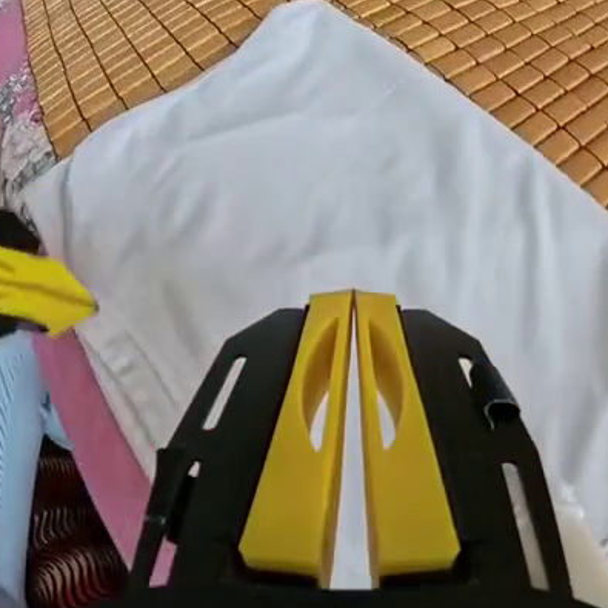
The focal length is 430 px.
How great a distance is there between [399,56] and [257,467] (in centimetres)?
31.5

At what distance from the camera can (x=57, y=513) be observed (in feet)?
1.540

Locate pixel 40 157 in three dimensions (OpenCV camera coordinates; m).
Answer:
(-0.244, -0.131, 0.345)

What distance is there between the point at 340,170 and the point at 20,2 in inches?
27.43

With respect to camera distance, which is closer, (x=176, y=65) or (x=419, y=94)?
(x=419, y=94)

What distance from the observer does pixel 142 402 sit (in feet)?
0.786

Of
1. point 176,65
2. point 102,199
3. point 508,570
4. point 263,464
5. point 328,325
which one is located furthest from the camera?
point 176,65

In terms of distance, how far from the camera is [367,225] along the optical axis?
24.7 centimetres

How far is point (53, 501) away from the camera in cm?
47.9

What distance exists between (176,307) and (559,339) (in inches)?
8.60

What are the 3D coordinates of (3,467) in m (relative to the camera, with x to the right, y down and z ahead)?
(-0.309, 0.165, 0.367)

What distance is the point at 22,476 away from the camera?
393 mm

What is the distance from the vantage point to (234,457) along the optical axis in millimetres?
74

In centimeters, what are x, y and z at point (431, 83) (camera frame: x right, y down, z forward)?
(8.8, -15.7, 27.4)

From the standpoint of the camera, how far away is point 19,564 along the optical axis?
36.4cm

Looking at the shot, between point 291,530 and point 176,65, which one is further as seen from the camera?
point 176,65

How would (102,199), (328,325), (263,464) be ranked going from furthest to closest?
(102,199), (328,325), (263,464)

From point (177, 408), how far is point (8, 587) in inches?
13.63

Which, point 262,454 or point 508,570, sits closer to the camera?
point 508,570

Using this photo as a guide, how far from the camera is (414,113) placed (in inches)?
10.58

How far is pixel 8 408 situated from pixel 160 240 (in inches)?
10.55

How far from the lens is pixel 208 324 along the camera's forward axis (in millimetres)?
248

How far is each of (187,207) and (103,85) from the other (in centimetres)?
19.8
